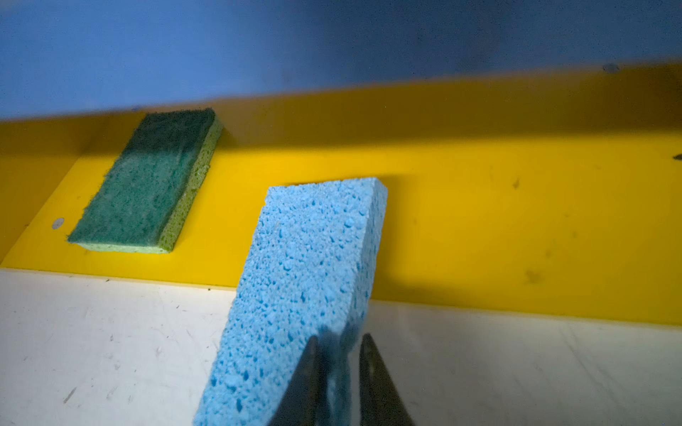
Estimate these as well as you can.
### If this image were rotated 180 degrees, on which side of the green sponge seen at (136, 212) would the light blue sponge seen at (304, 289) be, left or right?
left

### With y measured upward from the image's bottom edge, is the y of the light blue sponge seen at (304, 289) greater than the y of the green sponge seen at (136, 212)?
no

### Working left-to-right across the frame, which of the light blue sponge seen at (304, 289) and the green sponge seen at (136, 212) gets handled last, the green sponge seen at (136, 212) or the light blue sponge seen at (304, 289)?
the light blue sponge

